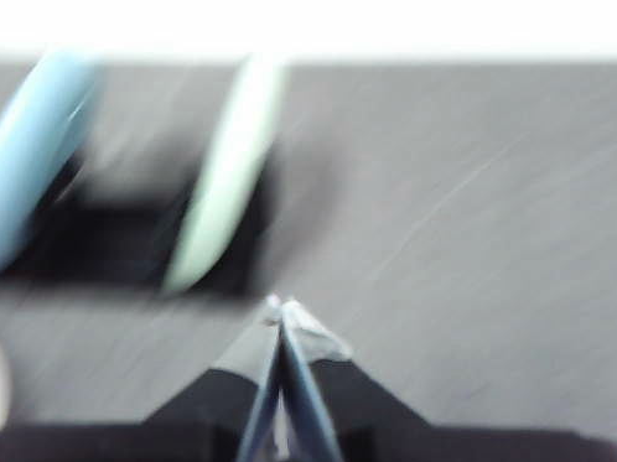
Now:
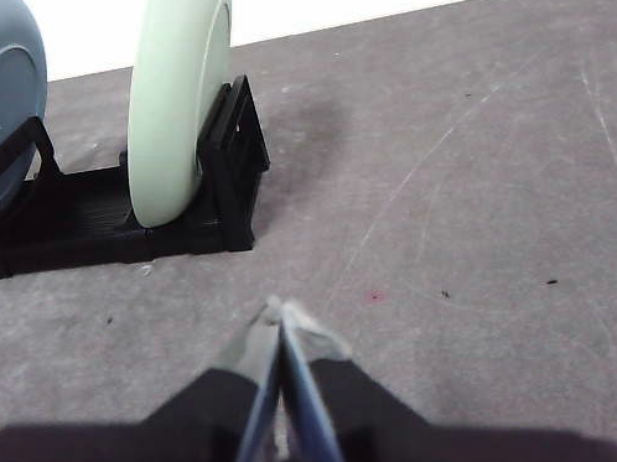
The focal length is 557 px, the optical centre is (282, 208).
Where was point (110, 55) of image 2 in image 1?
[124, 35]
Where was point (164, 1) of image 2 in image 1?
[235, 137]
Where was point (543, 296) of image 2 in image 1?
[477, 397]
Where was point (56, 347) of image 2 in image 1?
[97, 371]
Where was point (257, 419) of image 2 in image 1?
on the gripper
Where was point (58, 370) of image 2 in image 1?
[101, 395]
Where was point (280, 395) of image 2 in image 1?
on the gripper
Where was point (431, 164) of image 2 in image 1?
[411, 247]
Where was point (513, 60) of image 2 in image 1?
[491, 144]
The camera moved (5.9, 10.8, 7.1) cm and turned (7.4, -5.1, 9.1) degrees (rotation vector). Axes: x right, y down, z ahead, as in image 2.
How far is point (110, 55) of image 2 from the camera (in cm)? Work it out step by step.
Same point in image 1: (124, 35)
Lens distortion: small
With the camera's turn undone = (124, 35) rotated by (-7.4, 5.1, -9.1) degrees = (161, 136)
Parallax in y = 136 - 55 = 81 px
Pixels from centre = 136 - 208 = -72 px
Depth = (focal length * move down - pixels from centre * move ahead) / parallax = (557 * 10.8 - (-72) * 7.1) / 81 = (6015.6 - (-511.2)) / 81 = 6526.8 / 81 = 80.6 cm
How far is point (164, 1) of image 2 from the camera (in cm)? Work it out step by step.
Same point in image 1: (235, 137)
Lens distortion: small
With the camera's turn undone = (235, 137) rotated by (-7.4, 5.1, -9.1) degrees = (280, 214)
Parallax in y = 214 - 1 = 213 px
Pixels from centre = 214 - 208 = 6 px
Depth = (focal length * move down - pixels from centre * move ahead) / parallax = (557 * 10.8 - 6 * 7.1) / 213 = (6015.6 - 42.6) / 213 = 5973 / 213 = 28.0 cm
